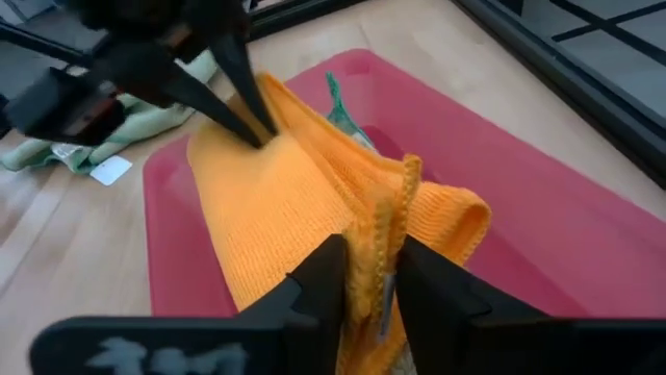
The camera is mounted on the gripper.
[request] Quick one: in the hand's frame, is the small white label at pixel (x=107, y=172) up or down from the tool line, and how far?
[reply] down: 6 cm
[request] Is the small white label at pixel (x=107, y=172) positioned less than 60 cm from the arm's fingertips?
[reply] yep
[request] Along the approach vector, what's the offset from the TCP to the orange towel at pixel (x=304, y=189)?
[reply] 4 cm
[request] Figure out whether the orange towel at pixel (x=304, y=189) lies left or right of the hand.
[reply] left
